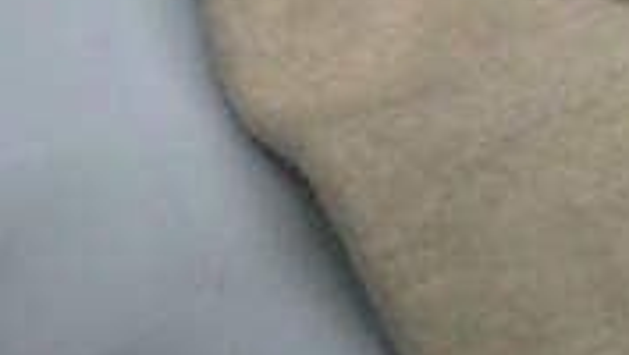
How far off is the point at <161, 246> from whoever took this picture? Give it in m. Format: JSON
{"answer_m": 0.121}
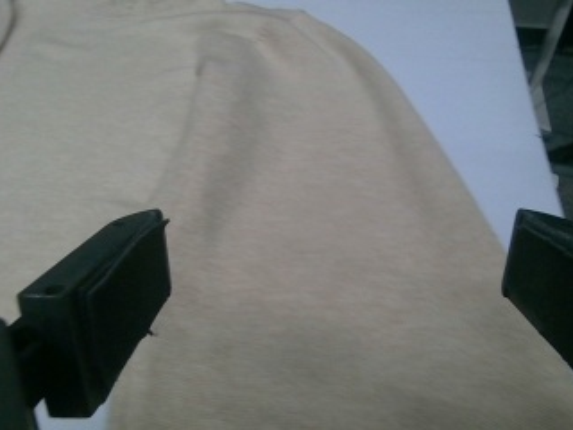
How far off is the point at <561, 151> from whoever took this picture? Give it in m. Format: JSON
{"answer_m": 1.057}
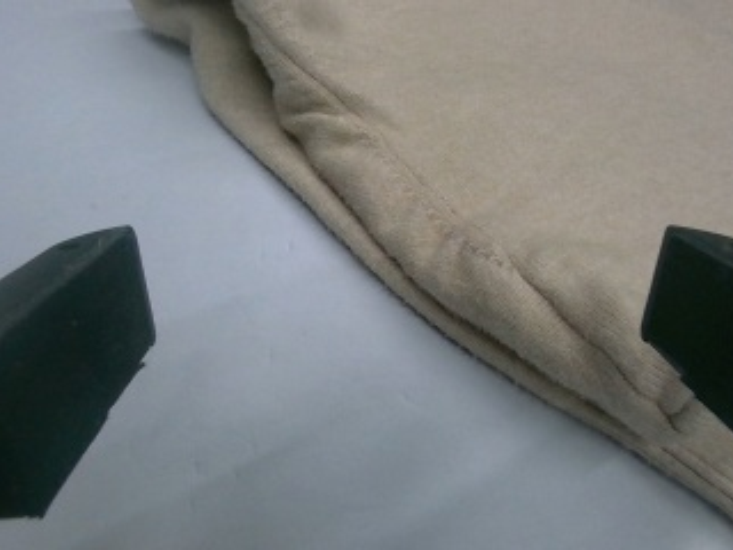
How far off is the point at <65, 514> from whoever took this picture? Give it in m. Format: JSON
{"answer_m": 0.104}
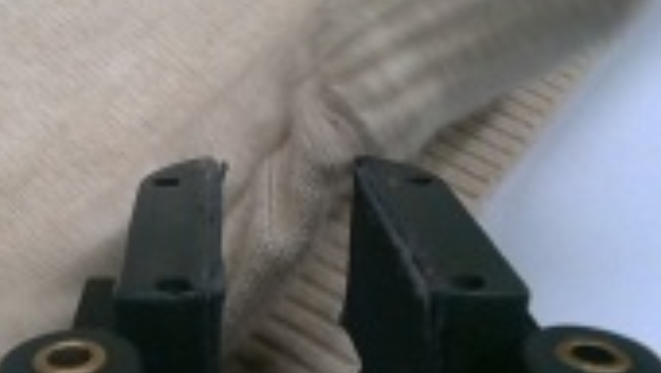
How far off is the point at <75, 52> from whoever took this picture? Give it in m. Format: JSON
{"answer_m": 0.137}
